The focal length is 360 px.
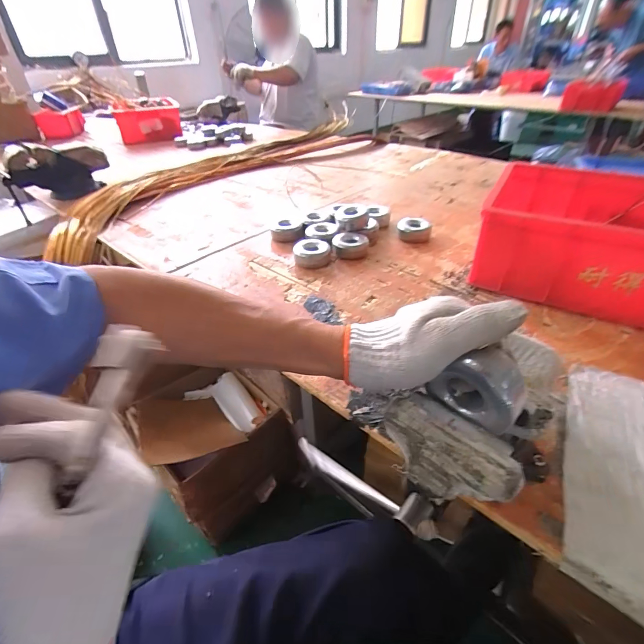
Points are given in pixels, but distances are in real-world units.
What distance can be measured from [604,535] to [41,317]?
0.501 meters

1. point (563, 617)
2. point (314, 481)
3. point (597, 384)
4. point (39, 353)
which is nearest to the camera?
point (39, 353)

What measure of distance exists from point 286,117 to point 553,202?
1.928 m

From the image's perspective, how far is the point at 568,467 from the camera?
0.375 m

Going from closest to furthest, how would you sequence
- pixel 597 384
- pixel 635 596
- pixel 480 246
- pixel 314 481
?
pixel 635 596, pixel 597 384, pixel 480 246, pixel 314 481

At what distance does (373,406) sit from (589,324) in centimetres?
38.3

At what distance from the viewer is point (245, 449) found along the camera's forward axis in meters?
0.941

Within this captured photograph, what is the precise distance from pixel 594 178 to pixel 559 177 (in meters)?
0.059

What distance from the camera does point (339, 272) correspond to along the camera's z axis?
714 mm

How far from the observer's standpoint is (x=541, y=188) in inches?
28.71

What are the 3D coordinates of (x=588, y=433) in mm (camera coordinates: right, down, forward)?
(301, 126, 405)

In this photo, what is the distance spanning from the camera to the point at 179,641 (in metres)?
0.378

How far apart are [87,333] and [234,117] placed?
218.3cm

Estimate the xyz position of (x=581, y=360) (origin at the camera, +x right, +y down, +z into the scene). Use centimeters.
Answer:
(35.6, 5.3, 49.3)

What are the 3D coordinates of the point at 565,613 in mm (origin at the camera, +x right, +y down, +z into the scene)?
(484, 578, 711)

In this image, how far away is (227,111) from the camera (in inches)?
82.58

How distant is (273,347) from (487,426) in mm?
179

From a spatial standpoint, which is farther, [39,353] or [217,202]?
[217,202]

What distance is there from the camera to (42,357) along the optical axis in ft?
0.849

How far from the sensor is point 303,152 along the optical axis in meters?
1.432

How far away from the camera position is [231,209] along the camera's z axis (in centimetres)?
101.9

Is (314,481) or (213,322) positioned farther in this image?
(314,481)

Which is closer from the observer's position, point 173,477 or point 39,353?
point 39,353
